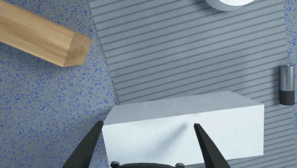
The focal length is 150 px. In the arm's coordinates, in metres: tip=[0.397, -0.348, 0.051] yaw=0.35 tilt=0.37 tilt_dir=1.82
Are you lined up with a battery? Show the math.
Battery: at (287, 85)
Spot straight below the gripper: (148, 120)
Gap right in the picture ≈ 0.172 m
Gap up in the picture ≈ 0.028 m
Picture right, in the arm's axes = (cos(yaw), sin(yaw)) = (cos(0.35), sin(0.35)) = (0.939, 0.343)
Picture up, in the arm's axes = (-sin(yaw), cos(yaw)) = (-0.343, 0.939)
Move = gap right × picture right + gap up × picture up = 0.172 × (0.939, 0.343) + 0.028 × (-0.343, 0.939) = (0.152, 0.085) m
Target = tip + move = (0.397, -0.348) + (0.152, 0.085) = (0.549, -0.263) m
Distance to move = √(0.152² + 0.085²) = 0.174 m
Lined up (within 0.02 m)? 0.174 ≥ 0.02, so no
